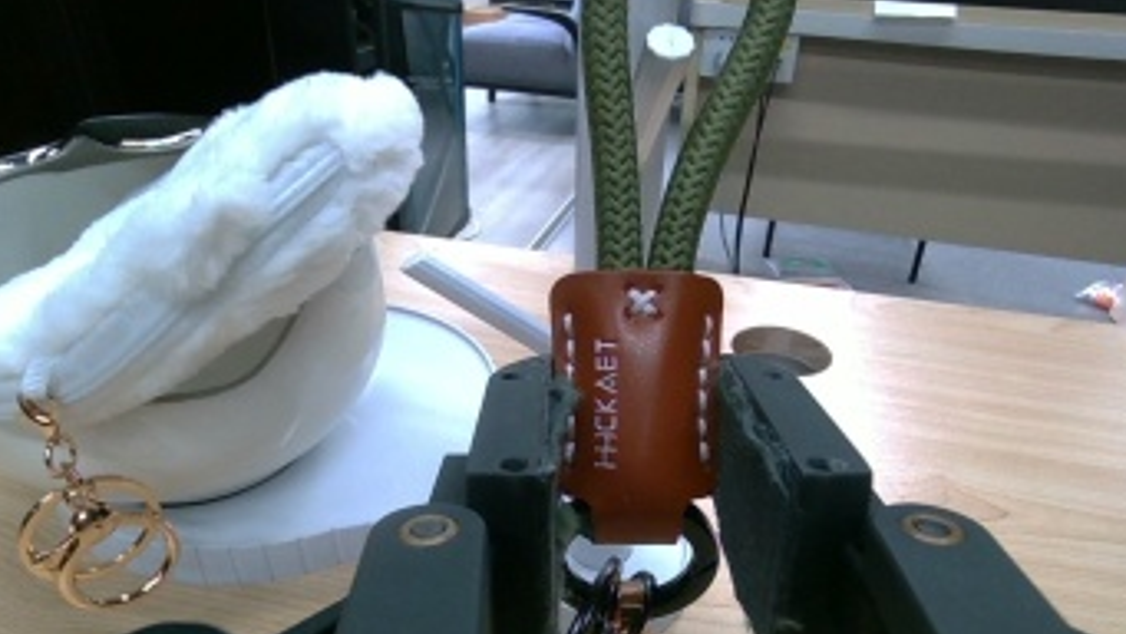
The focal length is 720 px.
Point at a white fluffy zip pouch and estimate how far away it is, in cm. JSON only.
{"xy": [170, 315], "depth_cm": 15.0}
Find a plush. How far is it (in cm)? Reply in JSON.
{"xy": [203, 259], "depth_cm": 14.4}
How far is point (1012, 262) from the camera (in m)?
2.102
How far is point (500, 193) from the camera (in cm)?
251.2
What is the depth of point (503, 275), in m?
0.422
